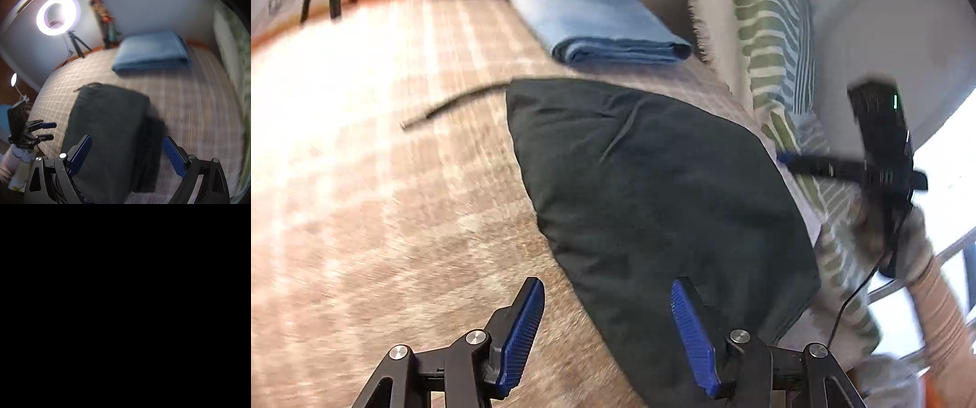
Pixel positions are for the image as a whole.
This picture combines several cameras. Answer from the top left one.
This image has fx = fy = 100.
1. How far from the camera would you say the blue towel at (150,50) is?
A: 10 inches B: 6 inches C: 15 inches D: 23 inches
A
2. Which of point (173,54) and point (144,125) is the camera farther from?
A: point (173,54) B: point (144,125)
A
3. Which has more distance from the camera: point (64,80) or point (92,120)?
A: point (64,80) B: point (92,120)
A
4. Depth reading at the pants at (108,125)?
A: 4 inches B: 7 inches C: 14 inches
B
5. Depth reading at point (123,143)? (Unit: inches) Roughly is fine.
6 inches
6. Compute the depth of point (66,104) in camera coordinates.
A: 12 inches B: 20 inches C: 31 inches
A
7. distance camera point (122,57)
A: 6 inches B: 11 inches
B
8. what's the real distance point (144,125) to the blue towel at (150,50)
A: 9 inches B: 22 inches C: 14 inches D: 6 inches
A
